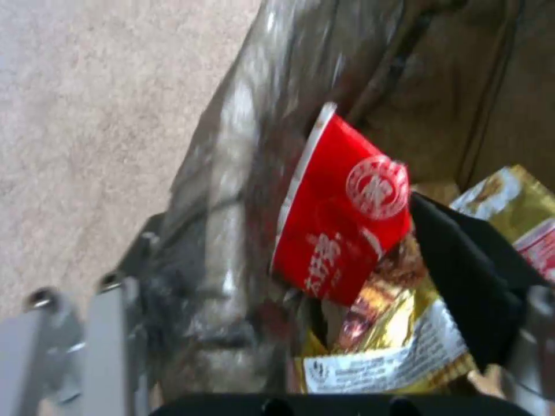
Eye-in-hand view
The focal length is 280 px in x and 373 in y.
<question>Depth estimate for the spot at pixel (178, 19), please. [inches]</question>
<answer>15.4 inches</answer>
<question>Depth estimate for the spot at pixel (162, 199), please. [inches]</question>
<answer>13.0 inches</answer>
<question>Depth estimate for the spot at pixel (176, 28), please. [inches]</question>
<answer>15.3 inches</answer>
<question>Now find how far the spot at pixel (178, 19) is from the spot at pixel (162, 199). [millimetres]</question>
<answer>200 millimetres</answer>
